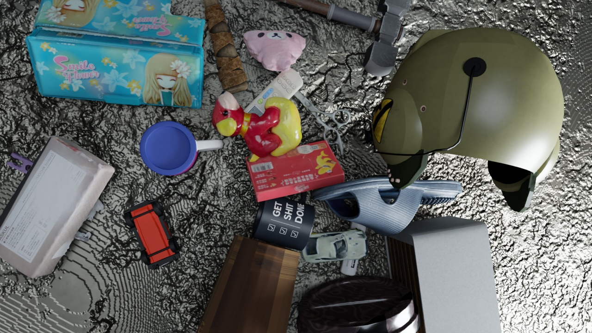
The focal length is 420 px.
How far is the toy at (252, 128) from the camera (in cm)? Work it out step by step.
Edges: (212, 124), (300, 124)
Physical span ≈ 13.2 cm
Apparent span = 300 - 212 = 88 px
Depth = focal length · physical span / apparent span = 420 · 13.2 / 88 = 63.0 cm
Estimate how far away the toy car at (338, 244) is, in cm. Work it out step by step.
Edges: (302, 250), (367, 245)
Physical span ≈ 10.2 cm
Apparent span = √((367 - 302)² + (250 - 245)²) = 65 px
Depth = focal length · physical span / apparent span = 420 · 10.2 / 65 = 65.9 cm
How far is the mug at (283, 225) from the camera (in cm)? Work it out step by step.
Edges: (254, 221), (314, 221)
Physical span ≈ 9.2 cm
Apparent span = 314 - 254 = 60 px
Depth = focal length · physical span / apparent span = 420 · 9.2 / 60 = 64.4 cm
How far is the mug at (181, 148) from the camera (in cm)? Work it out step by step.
Edges: (139, 147), (222, 147)
Physical span ≈ 12.1 cm
Apparent span = 222 - 139 = 83 px
Depth = focal length · physical span / apparent span = 420 · 12.1 / 83 = 61.2 cm
